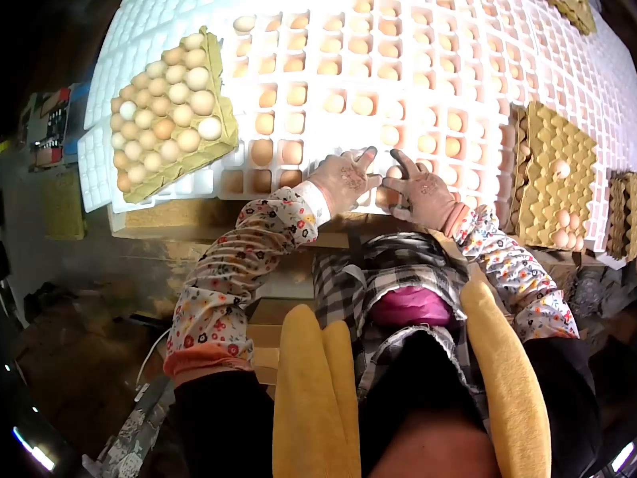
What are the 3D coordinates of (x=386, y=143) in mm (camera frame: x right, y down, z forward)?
(132, -190, 445)

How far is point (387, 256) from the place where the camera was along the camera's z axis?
1.331 ft

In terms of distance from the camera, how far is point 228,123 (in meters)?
0.384

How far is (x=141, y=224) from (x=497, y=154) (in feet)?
3.252

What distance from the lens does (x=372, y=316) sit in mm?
254

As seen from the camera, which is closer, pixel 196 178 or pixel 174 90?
pixel 174 90

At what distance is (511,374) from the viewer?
0.410 ft

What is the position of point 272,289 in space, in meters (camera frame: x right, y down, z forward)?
(-0.265, 0.285, 1.357)

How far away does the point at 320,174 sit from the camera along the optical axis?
1.111ft

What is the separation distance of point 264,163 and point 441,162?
34.1cm

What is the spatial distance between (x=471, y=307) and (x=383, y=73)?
16.84 inches

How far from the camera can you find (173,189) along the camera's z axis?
45.8 centimetres

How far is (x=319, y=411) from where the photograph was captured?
0.130m

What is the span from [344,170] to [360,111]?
0.542ft

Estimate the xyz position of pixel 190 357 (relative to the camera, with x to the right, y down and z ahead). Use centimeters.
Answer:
(-11.2, 10.0, 17.1)

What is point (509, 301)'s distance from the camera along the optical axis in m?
0.263

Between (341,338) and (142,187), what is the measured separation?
17.56 inches

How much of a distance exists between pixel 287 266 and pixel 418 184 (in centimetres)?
129.0

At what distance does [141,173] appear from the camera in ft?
1.173
